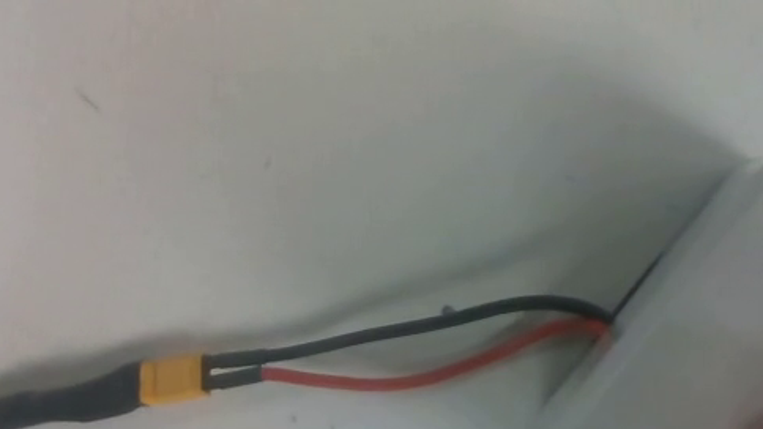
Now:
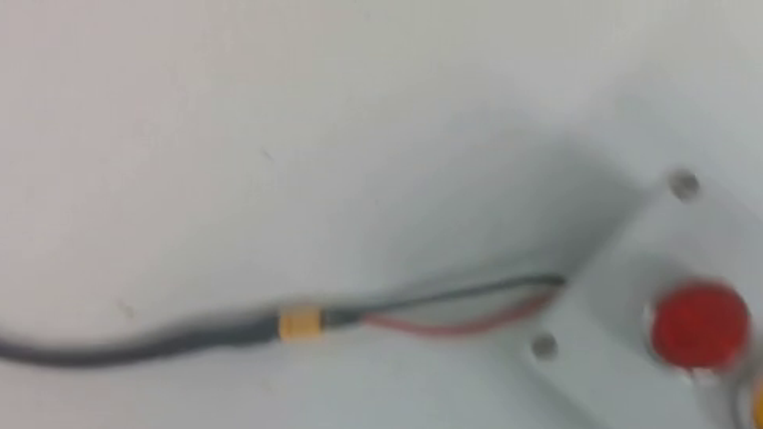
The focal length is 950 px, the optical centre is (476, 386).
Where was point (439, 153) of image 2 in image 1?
[361, 97]
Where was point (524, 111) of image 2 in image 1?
[496, 17]
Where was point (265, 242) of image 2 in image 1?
[106, 251]
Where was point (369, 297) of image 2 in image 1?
[273, 333]
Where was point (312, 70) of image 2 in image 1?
out of view
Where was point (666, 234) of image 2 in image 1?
[756, 306]
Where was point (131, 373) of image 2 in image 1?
out of view
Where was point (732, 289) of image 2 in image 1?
out of view
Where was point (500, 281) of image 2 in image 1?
[473, 304]
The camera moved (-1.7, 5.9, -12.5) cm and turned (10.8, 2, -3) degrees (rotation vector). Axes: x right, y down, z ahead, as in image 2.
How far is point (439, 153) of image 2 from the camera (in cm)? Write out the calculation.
Same point in image 1: (361, 97)
Lens distortion: small
With the camera's turn undone = (361, 97) rotated by (-10.8, -2, 3) degrees = (342, 277)
Disparity in y = 277 - 153 = 124 px
Pixels from centre = 277 - 386 = -109 px
Depth = (focal length × move down - pixels from centre × move ahead) / disparity = (950 × 5.9 - (-109) × (-12.5)) / 124 = (5605 - 1362.5) / 124 = 4242.5 / 124 = 34.2 cm
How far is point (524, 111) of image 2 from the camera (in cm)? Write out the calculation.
Same point in image 1: (496, 17)
Lens distortion: small
With the camera's turn undone = (496, 17) rotated by (-10.8, -2, 3) degrees = (476, 212)
Disparity in y = 212 - 111 = 101 px
Pixels from centre = 212 - 386 = -174 px
Depth = (focal length × move down - pixels from centre × move ahead) / disparity = (950 × 5.9 - (-174) × (-12.5)) / 101 = (5605 - 2175) / 101 = 3430 / 101 = 34.0 cm
